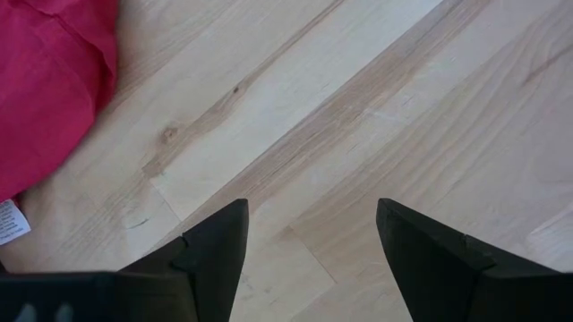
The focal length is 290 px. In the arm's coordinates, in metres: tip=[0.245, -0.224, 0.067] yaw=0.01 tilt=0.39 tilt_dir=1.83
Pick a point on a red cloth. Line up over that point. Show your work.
Red cloth: pixel (56, 31)
Spot straight below the gripper: (317, 196)
Offset right in the picture ~ -0.161 m
Offset up in the picture ~ 0.104 m
Picture right, in the arm's axes = (cos(yaw), sin(yaw)) = (cos(0.01), sin(0.01)) = (1.000, 0.010)
Picture up, in the arm's axes = (-sin(yaw), cos(yaw)) = (-0.010, 1.000)
Move = offset right * picture right + offset up * picture up = -0.161 * (1.000, 0.010) + 0.104 * (-0.010, 1.000) = (-0.162, 0.102) m
Goal = tip + move = (0.245, -0.224) + (-0.162, 0.102) = (0.083, -0.122) m
Distance to move = sqrt((-0.162)**2 + 0.102**2) = 0.191 m
Lined up to begin with (within 0.02 m)? 0.191 >= 0.02, so no
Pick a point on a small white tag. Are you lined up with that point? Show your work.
Small white tag: pixel (14, 227)
Spot straight below the gripper: (317, 196)
Offset right in the picture ~ -0.222 m
Offset up in the picture ~ -0.025 m
Picture right, in the arm's axes = (cos(yaw), sin(yaw)) = (cos(0.01), sin(0.01)) = (1.000, 0.010)
Picture up, in the arm's axes = (-sin(yaw), cos(yaw)) = (-0.010, 1.000)
Move = offset right * picture right + offset up * picture up = -0.222 * (1.000, 0.010) + (-0.025) * (-0.010, 1.000) = (-0.222, -0.027) m
Goal = tip + move = (0.245, -0.224) + (-0.222, -0.027) = (0.023, -0.251) m
Distance to move = sqrt((-0.222)**2 + (-0.027)**2) = 0.224 m
Lined up (within 0.02 m)? 0.224 >= 0.02, so no
